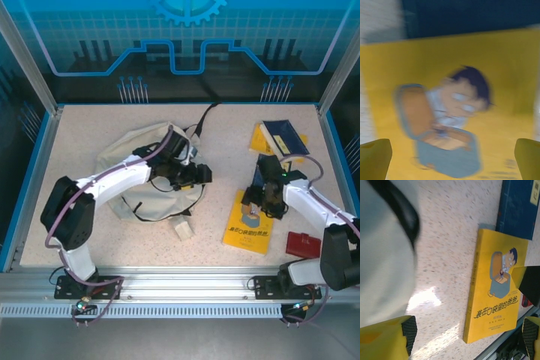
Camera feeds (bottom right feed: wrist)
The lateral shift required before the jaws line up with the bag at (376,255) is 74 mm left.
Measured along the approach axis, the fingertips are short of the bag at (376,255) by 40 mm.
